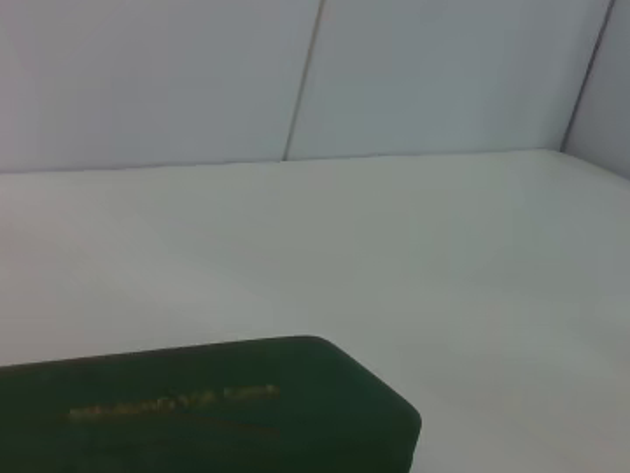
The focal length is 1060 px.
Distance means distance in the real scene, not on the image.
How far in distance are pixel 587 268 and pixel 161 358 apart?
39.1 cm

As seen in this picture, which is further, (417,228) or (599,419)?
(417,228)

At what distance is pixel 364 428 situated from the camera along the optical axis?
13.42 inches

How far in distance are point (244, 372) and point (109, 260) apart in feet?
0.523

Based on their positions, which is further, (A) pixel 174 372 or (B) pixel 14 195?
(B) pixel 14 195

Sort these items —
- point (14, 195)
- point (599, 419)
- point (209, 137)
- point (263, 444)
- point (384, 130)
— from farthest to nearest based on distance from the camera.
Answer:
point (384, 130) → point (209, 137) → point (14, 195) → point (599, 419) → point (263, 444)

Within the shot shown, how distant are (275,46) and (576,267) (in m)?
0.233

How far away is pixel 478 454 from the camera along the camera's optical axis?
40.6 centimetres

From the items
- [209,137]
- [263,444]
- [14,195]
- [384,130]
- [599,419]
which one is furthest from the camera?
[384,130]

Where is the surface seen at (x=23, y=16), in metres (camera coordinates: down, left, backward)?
(-0.105, 0.138, -0.527)

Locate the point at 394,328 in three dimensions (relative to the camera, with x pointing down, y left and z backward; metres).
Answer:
(0.043, -0.037, -0.500)

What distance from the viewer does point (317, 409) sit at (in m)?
0.341

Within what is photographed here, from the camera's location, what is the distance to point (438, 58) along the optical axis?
31.06 inches

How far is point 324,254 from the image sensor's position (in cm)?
57.0

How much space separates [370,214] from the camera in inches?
25.81

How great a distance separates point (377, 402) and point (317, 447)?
0.038 metres

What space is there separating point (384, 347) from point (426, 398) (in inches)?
1.72

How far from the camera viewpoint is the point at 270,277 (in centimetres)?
52.2

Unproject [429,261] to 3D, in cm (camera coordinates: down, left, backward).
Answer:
(1.4, -6.5, -60.5)

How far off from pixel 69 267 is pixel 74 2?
0.146m

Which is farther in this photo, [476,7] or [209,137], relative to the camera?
[476,7]

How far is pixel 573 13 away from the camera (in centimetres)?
90.9

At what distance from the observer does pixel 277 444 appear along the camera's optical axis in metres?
0.317
